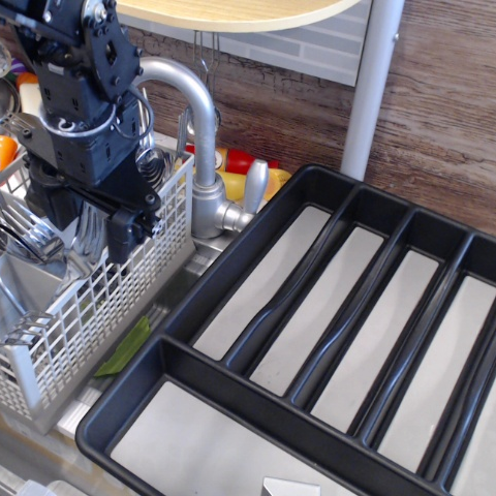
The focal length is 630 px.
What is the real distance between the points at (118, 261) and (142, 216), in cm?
4.5
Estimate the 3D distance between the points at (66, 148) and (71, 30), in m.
0.087
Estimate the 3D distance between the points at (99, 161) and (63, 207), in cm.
7.5
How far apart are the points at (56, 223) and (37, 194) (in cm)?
2.6
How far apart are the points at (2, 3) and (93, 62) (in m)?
0.059
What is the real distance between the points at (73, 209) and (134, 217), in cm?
7.4
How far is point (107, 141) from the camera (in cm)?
34.7
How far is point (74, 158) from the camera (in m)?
0.347
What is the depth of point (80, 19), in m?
0.269
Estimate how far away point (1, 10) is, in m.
0.242
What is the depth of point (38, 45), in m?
0.312
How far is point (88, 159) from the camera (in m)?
0.341
